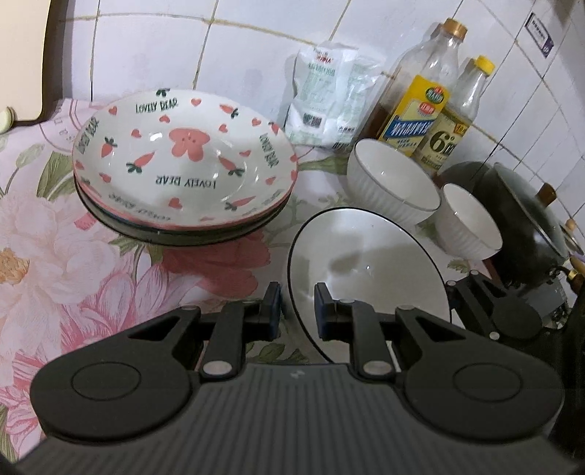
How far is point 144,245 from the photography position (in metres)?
0.187

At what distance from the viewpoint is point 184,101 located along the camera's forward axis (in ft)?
0.876

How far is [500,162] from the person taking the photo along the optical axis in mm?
520

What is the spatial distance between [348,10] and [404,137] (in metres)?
0.195

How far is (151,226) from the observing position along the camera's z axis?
0.486 ft

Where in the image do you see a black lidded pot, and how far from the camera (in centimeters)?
(527, 227), 32.1 centimeters

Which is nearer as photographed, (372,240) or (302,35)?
(372,240)

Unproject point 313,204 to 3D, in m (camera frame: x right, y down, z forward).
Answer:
(0.020, -0.023, 0.287)

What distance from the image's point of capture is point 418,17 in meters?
0.265

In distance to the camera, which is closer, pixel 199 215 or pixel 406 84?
pixel 199 215

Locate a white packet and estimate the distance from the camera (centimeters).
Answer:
(329, 95), 31.1 centimeters

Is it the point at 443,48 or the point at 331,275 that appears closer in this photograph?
the point at 331,275

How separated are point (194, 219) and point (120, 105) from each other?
0.158 m

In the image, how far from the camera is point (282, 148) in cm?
25.9

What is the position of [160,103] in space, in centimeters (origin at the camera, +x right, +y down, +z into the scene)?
(-14.7, -13.3, 25.0)

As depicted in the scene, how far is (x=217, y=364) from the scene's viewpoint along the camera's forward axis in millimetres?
61

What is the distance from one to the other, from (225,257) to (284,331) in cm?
7.3

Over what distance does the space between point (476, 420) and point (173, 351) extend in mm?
76

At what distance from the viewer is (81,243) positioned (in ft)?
0.538
